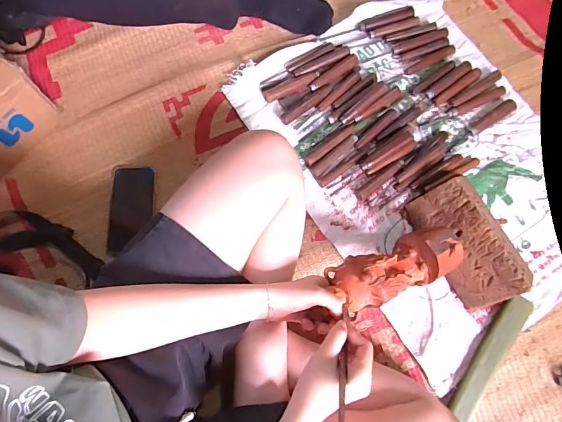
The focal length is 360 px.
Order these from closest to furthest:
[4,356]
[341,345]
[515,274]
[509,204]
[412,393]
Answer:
1. [4,356]
2. [341,345]
3. [412,393]
4. [515,274]
5. [509,204]

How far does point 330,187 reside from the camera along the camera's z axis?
26.17 inches

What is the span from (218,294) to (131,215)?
301mm

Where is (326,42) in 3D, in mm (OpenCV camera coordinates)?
(92, -341, 734)

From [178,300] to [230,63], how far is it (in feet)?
1.64

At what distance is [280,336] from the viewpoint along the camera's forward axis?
1.708 feet

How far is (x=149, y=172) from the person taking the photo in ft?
2.22

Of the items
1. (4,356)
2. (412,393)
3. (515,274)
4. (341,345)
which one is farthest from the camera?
(515,274)

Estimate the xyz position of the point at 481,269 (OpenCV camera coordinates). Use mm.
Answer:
(324, 95, 588)

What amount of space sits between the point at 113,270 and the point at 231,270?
14.3 cm

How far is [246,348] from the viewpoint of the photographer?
50.0 cm

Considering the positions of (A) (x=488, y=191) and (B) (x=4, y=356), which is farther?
(A) (x=488, y=191)

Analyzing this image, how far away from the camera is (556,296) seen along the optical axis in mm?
609

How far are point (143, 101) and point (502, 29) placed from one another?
750 mm

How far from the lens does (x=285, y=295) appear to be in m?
0.47

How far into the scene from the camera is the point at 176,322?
0.42 m

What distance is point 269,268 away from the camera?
0.51 meters

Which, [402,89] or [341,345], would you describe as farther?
[402,89]

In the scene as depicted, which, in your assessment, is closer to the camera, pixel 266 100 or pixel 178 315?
pixel 178 315

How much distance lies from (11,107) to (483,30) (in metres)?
0.90

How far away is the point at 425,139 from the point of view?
0.69m

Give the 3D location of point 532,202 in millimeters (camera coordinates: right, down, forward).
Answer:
(450, -15, 649)

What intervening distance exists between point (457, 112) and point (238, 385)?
61.9cm
